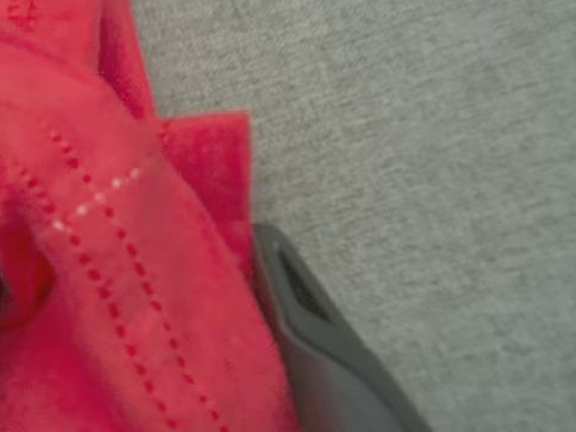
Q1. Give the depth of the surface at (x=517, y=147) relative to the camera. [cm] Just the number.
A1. 10.8

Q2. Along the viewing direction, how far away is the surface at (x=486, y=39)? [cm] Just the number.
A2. 11.7

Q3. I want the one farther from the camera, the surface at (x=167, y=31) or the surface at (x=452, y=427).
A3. surface at (x=167, y=31)

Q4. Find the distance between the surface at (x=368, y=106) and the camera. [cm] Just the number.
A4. 11.0

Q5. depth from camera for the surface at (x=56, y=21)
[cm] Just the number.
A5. 9.4

